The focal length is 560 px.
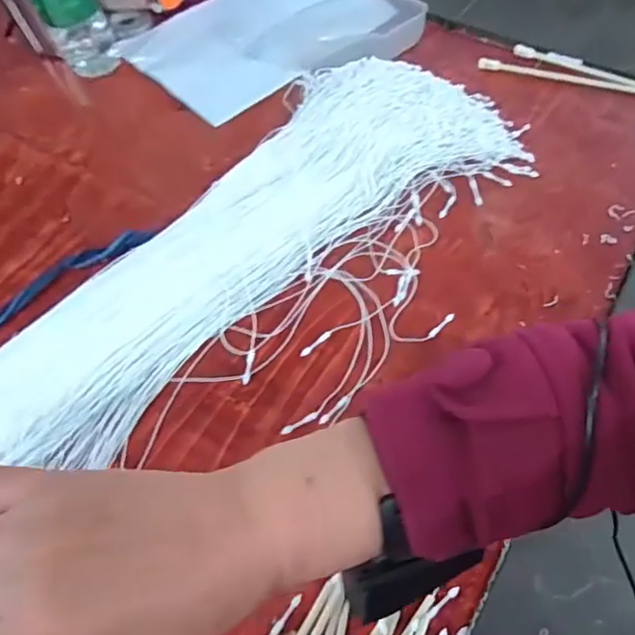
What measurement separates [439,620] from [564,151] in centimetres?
48.5

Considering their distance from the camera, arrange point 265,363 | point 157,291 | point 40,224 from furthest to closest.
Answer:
point 40,224 → point 157,291 → point 265,363

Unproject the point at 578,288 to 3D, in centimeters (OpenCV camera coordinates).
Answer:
(24.7, -2.7, 49.9)

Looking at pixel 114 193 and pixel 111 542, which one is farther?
pixel 114 193

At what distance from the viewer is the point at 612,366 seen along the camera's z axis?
0.221 m

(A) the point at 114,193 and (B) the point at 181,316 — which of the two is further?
(A) the point at 114,193

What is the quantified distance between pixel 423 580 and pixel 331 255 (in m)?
0.351

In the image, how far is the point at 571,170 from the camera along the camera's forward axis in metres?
0.578

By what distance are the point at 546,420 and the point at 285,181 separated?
0.447 meters

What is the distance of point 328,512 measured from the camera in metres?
0.225

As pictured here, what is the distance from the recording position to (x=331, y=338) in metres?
0.509

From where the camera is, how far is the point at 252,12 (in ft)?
2.604

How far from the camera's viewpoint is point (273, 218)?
1.910 ft

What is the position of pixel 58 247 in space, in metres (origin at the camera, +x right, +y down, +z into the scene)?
(-0.247, -0.064, 0.624)

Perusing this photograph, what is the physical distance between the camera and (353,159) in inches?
23.77

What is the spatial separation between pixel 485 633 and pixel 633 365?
87.7cm

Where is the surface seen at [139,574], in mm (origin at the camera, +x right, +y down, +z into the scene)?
(-62, 94, 210)

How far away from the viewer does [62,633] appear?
7.73 inches

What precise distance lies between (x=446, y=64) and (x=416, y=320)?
0.369 meters

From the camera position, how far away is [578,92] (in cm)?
64.3

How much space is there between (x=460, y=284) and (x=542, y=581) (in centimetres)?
69.2

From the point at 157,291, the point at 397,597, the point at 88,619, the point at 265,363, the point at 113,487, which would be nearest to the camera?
the point at 88,619

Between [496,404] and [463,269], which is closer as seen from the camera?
[496,404]
